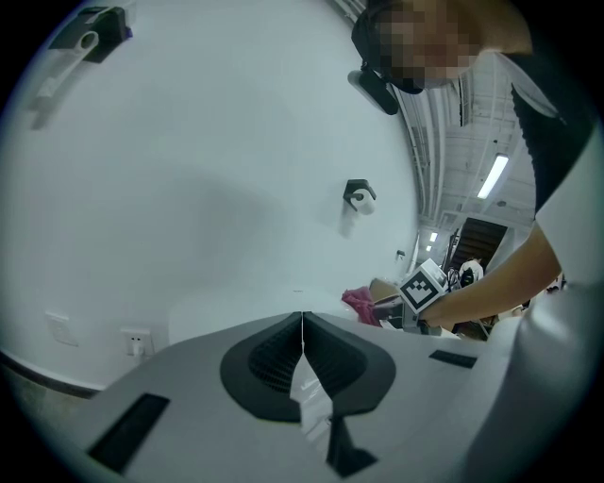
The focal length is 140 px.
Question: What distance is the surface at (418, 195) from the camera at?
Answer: 266.4 cm

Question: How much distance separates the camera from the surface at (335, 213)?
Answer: 63.2 cm

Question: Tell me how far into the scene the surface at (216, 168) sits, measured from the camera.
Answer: 29.0 cm

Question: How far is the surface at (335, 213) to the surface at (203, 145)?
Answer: 54.6 cm

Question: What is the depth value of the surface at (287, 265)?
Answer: 50.4 cm

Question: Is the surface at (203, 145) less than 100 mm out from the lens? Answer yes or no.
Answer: No

